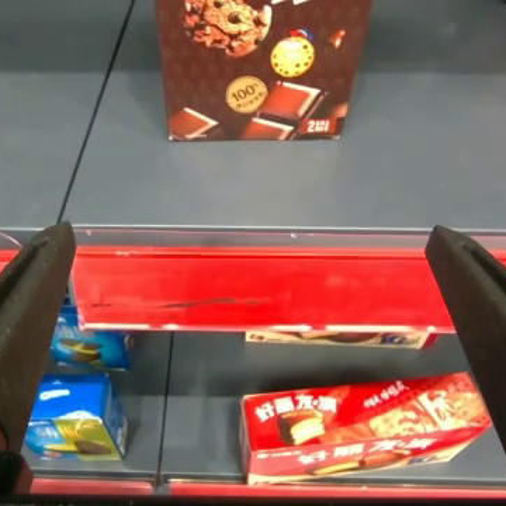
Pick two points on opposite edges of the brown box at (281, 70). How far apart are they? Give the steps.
Physical size ≈ 8.6 cm
Edge pixels: (163, 70), (356, 70)
Size in pixels = 356 − 163 = 193 px
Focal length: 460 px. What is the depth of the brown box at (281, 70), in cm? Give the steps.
Distance from the camera = focal length × physical size / size in pixels = 460 × 8.6 / 193 = 20.5 cm
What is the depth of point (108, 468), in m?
0.513
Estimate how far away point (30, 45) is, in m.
0.303
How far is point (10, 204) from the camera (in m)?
0.211
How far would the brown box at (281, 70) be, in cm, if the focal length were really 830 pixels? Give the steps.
Distance from the camera = focal length × physical size / size in pixels = 830 × 8.6 / 193 = 37.0 cm
